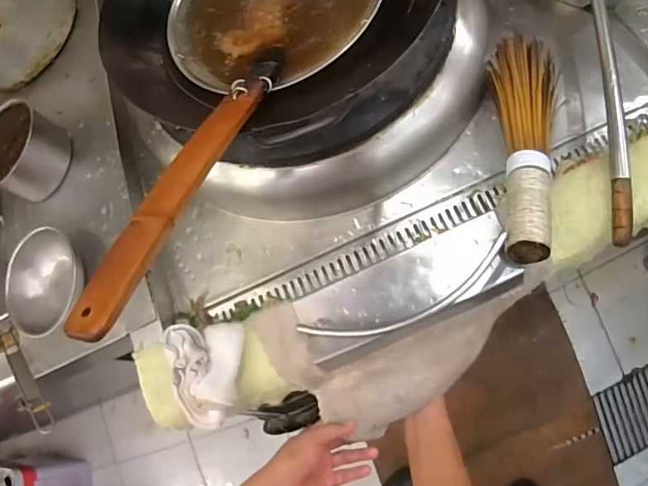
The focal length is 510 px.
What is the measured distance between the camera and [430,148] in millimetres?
632

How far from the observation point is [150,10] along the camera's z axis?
61.4 centimetres

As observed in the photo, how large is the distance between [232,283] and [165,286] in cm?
10.7

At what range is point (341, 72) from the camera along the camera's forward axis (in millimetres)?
537

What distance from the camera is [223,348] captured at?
572 millimetres

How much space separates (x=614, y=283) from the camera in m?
1.268

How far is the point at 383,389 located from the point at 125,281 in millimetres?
357

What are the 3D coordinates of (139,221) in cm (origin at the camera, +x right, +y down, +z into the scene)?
(-15.0, -1.8, 39.5)

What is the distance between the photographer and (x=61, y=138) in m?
0.779

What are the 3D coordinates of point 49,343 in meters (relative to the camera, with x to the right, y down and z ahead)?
(-0.419, 0.153, 0.689)

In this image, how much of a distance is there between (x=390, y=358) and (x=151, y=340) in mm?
311

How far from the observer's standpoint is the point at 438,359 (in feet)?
1.974

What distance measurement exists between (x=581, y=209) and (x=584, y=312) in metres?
0.849

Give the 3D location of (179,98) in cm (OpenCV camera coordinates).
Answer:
(-17.5, -17.7, 58.7)

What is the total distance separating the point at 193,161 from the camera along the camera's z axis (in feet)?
1.450

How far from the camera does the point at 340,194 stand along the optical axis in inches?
26.52

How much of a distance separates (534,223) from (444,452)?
28.0 cm
